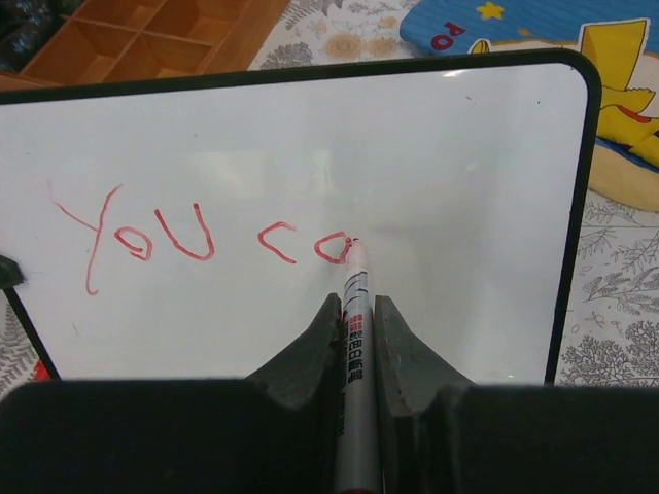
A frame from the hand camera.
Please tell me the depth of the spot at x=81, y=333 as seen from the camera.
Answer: 26.4 centimetres
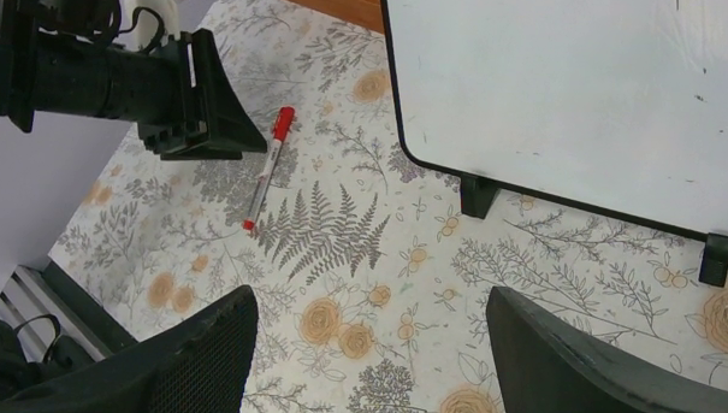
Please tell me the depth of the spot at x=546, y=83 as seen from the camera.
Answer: 30.8 centimetres
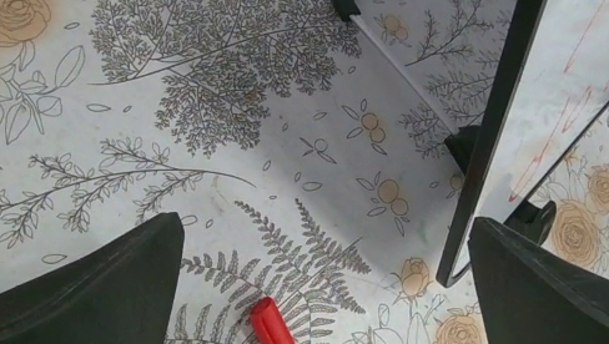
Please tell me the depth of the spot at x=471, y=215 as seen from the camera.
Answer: 18.4 centimetres
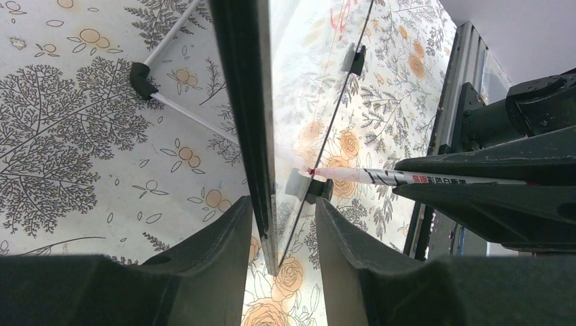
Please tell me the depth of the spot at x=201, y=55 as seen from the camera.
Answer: 22.9 centimetres
